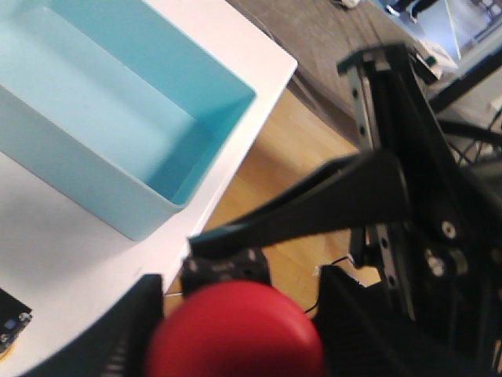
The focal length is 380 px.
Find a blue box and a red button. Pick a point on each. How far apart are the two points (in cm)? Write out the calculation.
Blue box: at (118, 126), depth ≈ 47.6 cm
Red button: at (236, 334), depth ≈ 9.2 cm
Difference across the image ≈ 18.5 cm
Depth difference = 47.6 - 9.2 = 38.4 cm
Total distance = √(difference across the image² + depth difference²) = √(18.5² + 38.4²) = 42.6 cm
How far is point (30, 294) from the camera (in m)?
0.338
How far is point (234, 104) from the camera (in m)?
0.534
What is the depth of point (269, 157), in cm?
160.3
